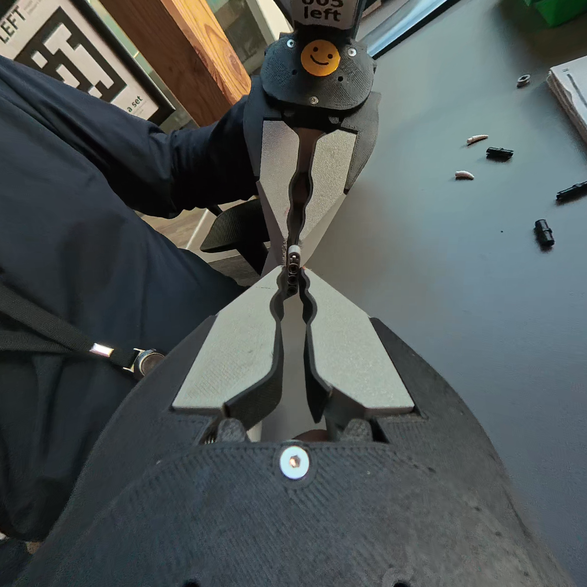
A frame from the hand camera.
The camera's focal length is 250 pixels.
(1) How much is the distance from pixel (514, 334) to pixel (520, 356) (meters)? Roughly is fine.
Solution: 0.01 meters
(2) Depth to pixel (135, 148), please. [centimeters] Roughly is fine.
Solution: 33 centimeters
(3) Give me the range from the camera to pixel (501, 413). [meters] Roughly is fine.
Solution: 0.11 meters
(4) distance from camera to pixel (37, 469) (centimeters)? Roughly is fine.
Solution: 19 centimeters
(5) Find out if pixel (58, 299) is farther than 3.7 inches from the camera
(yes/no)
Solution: yes
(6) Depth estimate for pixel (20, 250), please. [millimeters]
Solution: 202 millimeters
